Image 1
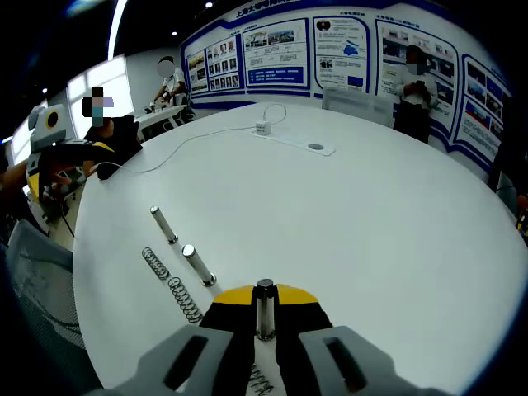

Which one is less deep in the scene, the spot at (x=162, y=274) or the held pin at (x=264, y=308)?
the held pin at (x=264, y=308)
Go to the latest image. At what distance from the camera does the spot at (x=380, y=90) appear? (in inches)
about 49.4 inches
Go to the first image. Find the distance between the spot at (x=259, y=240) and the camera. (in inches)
about 8.1 inches
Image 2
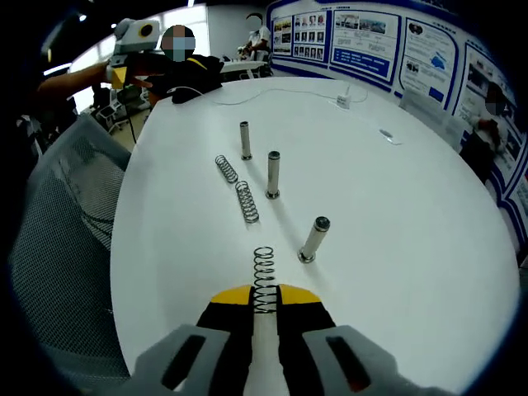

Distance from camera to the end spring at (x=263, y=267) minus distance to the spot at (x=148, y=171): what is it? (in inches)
about -3.6 inches
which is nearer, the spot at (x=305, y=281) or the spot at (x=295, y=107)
the spot at (x=305, y=281)
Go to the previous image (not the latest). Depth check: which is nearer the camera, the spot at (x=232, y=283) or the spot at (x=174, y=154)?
the spot at (x=232, y=283)
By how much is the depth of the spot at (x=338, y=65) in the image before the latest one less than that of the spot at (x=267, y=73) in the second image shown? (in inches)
46.9 inches
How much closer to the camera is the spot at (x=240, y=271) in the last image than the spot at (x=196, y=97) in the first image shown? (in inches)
132.7 inches
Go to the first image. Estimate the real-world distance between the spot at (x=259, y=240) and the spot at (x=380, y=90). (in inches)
about 80.2 inches
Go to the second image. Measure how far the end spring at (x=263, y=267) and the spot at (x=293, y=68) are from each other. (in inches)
about 159.9 inches
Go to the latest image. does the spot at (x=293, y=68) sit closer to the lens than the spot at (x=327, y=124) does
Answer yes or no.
no
